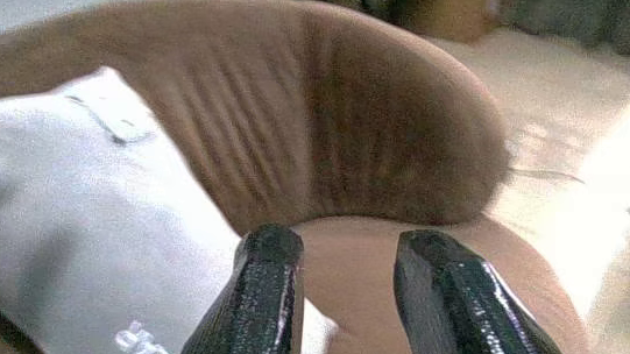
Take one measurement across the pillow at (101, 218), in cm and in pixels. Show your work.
Physical span ≈ 22.7 cm
Endpoints: (10, 319), (171, 143)
Span in pixels = sqrt((171 - 10)^2 + (319 - 143)^2) = 239 px
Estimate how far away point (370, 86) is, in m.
0.729
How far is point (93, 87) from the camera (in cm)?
48.7
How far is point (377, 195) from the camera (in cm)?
78.8
